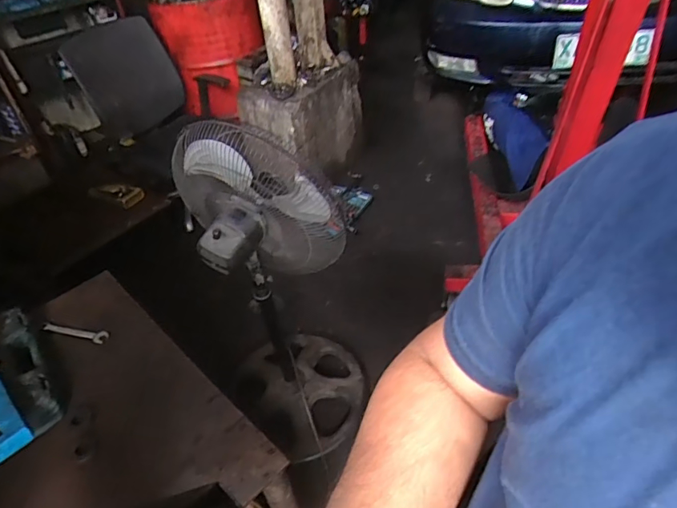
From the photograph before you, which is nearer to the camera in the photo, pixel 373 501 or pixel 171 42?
pixel 373 501

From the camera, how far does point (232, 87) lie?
105.97 inches

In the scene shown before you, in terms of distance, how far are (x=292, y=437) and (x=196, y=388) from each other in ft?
2.65

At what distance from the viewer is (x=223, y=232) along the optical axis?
1.10 meters

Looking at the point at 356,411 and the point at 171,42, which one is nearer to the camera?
the point at 356,411

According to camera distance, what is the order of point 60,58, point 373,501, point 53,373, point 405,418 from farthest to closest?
1. point 60,58
2. point 53,373
3. point 405,418
4. point 373,501

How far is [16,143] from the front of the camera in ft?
7.59

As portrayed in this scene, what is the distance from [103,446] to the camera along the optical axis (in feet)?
2.41

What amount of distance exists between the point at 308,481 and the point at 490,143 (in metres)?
1.94

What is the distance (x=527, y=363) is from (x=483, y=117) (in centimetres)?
254.9

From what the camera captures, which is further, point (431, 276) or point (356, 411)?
point (431, 276)

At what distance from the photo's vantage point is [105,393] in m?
0.80

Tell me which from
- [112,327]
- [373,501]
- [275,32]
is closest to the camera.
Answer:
[373,501]

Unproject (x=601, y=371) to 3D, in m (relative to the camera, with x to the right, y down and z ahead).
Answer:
(0.128, 0.057, 0.229)

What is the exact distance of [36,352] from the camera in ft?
2.75

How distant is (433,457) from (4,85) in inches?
105.15

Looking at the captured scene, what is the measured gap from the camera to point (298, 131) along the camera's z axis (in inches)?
93.21

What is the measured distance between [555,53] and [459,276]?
1380mm

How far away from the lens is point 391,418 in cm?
36.8

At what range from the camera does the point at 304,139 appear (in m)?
2.45

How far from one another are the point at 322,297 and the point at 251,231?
3.368 ft

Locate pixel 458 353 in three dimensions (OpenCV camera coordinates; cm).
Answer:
(9.0, 7.5, 35.6)

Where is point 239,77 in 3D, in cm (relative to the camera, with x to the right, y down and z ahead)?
(-53.5, -95.9, 256.6)
